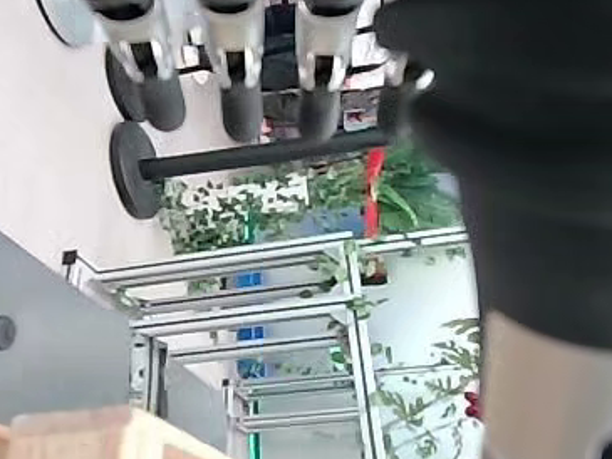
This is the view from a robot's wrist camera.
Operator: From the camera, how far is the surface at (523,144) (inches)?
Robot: Approximately 2 in.
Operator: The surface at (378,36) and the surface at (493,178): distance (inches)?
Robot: Around 1 in.
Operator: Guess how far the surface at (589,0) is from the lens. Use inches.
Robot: Somewhere near 2 in.
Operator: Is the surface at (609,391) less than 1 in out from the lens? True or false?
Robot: false
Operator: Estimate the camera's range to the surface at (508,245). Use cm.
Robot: Roughly 7 cm.
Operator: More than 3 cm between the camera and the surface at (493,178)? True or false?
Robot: true
